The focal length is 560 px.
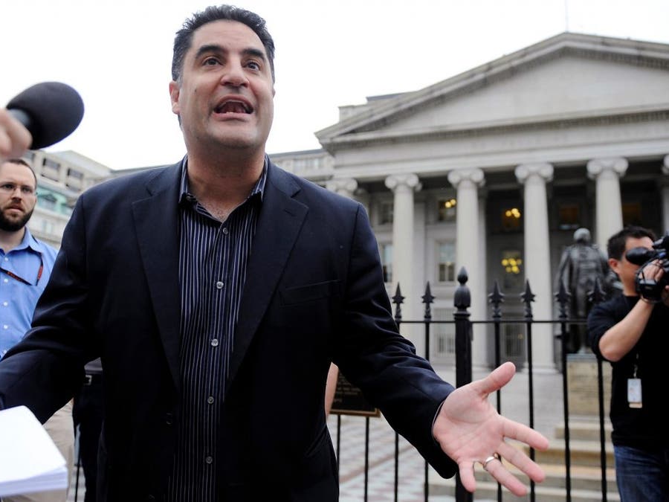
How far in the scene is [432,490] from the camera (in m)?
7.86

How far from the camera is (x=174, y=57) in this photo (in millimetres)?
2342

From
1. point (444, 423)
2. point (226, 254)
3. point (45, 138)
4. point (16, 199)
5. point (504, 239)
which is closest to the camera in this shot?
point (45, 138)

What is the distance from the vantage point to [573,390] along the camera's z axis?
10504mm

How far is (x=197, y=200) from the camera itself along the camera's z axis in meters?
2.18

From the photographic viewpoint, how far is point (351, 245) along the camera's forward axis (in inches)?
83.6

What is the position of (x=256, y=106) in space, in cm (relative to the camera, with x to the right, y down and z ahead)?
(-30, -54, 212)

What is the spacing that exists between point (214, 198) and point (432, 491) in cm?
689

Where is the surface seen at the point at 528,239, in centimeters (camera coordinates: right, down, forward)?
(1049, -65, 3054)

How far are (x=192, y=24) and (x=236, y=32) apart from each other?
9.2 inches

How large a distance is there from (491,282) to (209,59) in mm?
38069

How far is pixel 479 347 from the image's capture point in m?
33.8

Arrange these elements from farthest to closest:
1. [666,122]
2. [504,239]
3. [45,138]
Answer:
[504,239] → [666,122] → [45,138]

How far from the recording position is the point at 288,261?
1.99 meters

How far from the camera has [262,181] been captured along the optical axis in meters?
2.21

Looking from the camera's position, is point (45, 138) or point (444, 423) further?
point (444, 423)

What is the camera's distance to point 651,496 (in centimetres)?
337

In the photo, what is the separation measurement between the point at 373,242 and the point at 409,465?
9.84 metres

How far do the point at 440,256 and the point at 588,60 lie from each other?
47.6ft

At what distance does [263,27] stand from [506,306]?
36.4 meters

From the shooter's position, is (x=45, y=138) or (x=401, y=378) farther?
(x=401, y=378)

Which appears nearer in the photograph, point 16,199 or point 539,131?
point 16,199

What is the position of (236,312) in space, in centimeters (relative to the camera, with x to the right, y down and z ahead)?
(-34, 22, 196)
